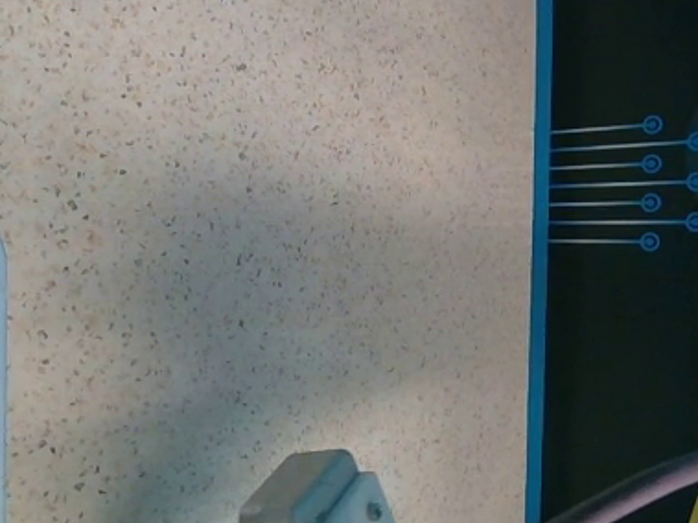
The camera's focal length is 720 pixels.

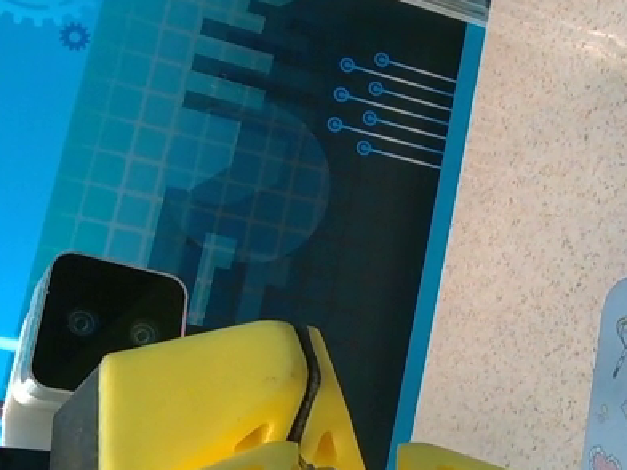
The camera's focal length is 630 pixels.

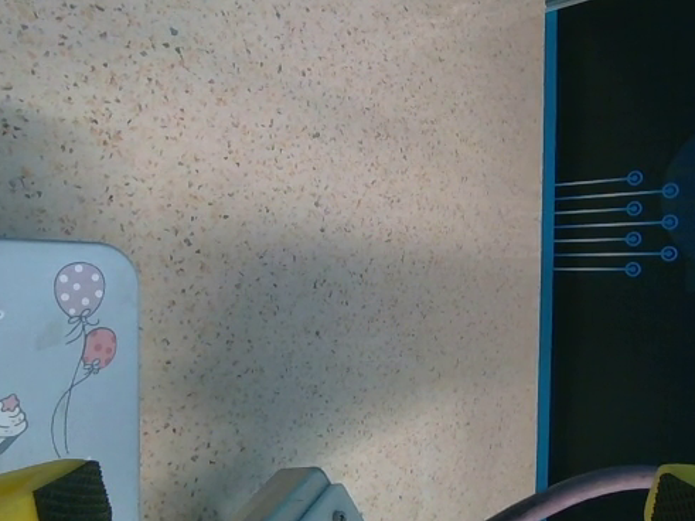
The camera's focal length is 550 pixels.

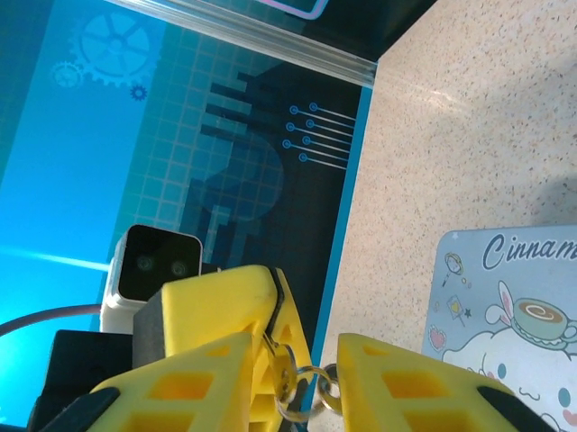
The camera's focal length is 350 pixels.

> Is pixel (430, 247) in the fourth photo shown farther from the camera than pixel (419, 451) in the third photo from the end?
yes
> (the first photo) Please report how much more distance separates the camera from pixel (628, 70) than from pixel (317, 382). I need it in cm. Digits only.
28.2
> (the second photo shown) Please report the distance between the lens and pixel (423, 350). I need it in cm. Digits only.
69.2
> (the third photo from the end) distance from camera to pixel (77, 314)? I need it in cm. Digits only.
18.0
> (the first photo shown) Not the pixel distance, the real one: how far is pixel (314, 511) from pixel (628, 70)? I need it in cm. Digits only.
61.2
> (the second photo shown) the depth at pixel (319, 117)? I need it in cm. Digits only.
72.3
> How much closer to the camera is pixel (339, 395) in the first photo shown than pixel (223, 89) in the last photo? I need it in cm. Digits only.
26.1
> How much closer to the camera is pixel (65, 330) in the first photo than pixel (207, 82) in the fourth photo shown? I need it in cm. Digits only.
40.9
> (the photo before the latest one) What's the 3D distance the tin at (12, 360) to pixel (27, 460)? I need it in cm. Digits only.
3.0
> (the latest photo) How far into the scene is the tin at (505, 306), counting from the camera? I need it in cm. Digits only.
20.1
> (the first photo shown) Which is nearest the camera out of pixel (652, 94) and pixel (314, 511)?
pixel (314, 511)
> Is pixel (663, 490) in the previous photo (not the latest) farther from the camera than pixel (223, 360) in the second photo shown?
no
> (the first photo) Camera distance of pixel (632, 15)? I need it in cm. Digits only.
69.4
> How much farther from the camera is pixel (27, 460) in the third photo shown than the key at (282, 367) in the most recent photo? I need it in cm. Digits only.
4.6
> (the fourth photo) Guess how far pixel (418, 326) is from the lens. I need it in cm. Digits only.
39.1
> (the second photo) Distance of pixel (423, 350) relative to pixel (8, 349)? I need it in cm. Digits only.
43.1
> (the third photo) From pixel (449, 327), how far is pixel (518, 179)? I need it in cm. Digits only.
21.6
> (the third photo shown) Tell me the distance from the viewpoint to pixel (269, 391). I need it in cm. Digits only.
32.9
